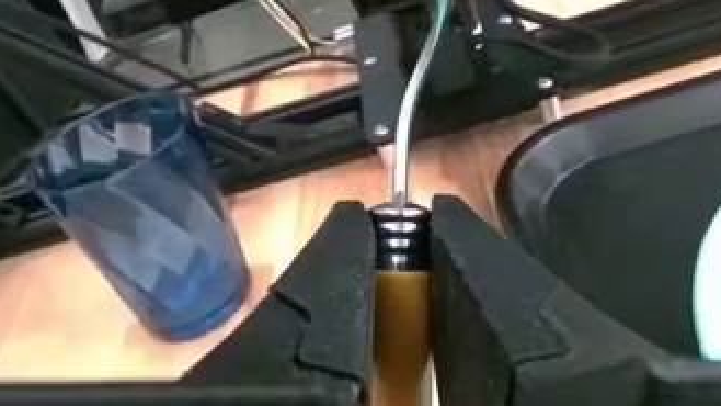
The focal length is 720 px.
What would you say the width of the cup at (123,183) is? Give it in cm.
A grasp on the cup at (123,183) requires a jaw opening of about 7.2 cm.
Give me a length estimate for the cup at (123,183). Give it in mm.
Measured along its longest side, the cup at (123,183) is about 131 mm.
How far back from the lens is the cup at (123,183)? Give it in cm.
Relative to the camera, the cup at (123,183) sits at a depth of 32.5 cm.
